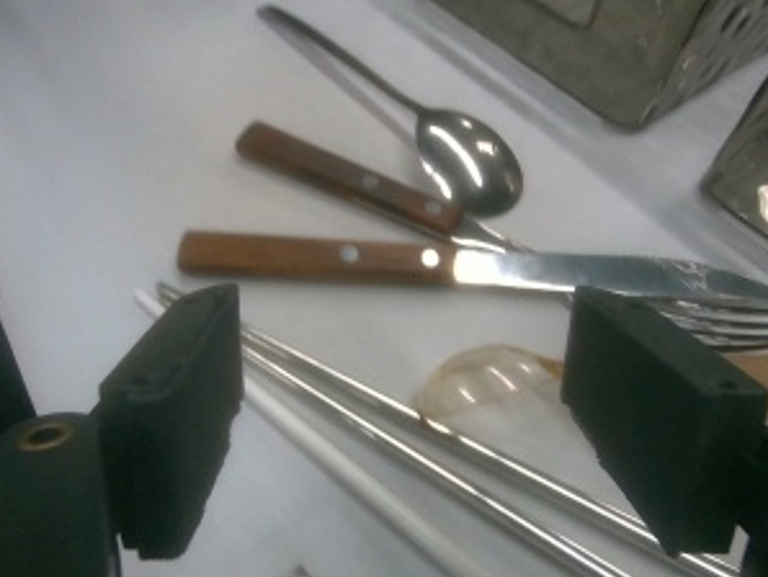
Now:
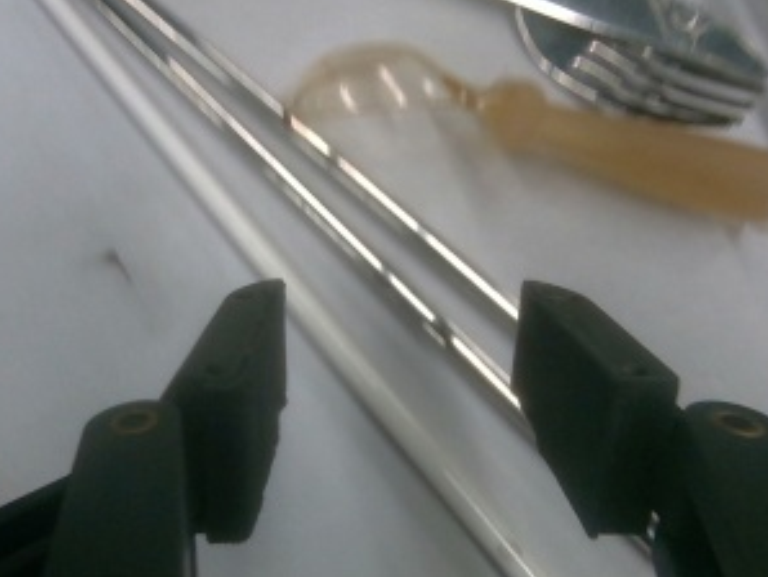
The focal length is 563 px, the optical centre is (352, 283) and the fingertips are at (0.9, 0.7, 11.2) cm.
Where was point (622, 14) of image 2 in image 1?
[649, 282]
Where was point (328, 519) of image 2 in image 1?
out of view
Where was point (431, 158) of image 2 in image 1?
[545, 425]
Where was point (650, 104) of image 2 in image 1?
[705, 340]
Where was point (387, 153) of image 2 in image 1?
[509, 429]
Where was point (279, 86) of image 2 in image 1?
[412, 397]
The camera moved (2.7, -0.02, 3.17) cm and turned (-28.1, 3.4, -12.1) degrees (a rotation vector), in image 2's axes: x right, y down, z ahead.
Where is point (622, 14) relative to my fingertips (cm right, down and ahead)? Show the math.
In image 1: (649, 282)
Lens distortion: too large to triangulate
Depth by eye: about 14.5 cm
Right of the camera = (x - centre x) * depth / focal length = (622 - 352) * 14.5 / 563 = 7.0 cm
Down from the camera = (y - centre y) * depth / focal length = (14 - 283) * 14.5 / 563 = -6.9 cm
From the fingertips = (right, down, depth) - fingertips = (7.0, -6.9, 14.5) - (0.9, 0.7, 11.2) = (6.1, -7.6, 3.3) cm
Between the fingers? no
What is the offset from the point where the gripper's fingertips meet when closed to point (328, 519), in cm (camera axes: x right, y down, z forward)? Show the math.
In image 1: out of view, so can't triangulate
Depth by eye: about 13.3 cm
Right of the camera = (x - centre x) * depth / focal length = (328 - 352) * 13.3 / 563 = -0.6 cm
Down from the camera = (y - centre y) * depth / focal length = (519 - 283) * 13.3 / 563 = 5.6 cm
From the fingertips = (right, down, depth) - fingertips = (-0.6, 5.6, 13.3) - (0.9, 0.7, 11.2) = (-1.5, 4.9, 2.1) cm
Between the fingers? no
